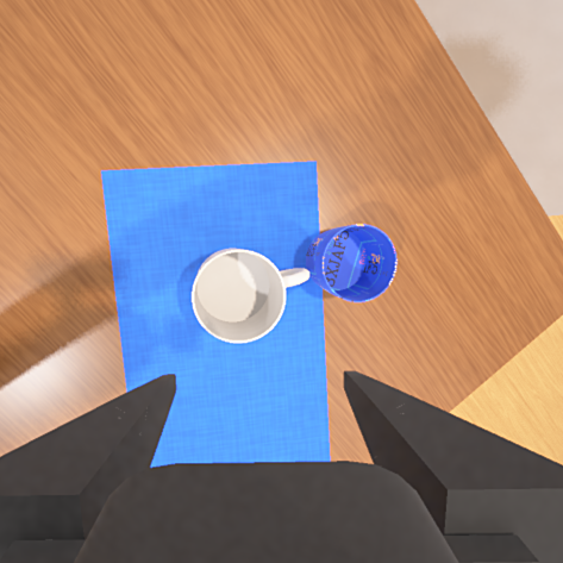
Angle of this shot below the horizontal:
76 degrees
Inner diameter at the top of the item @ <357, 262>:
3 inches
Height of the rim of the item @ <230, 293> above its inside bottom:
3 inches
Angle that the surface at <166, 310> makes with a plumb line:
90 degrees
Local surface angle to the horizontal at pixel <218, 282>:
0 degrees
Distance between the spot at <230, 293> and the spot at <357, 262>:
6 inches
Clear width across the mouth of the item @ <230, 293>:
3 inches
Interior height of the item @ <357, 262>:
2 inches
